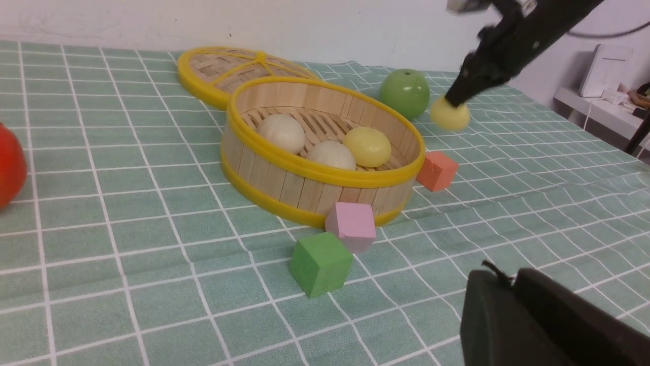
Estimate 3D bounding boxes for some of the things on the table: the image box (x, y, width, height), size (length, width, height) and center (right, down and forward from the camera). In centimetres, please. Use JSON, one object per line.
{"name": "green cube", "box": [289, 232, 64, 66], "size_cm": [3.6, 3.5, 3.3], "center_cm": [-0.5, 6.8, 36.7]}

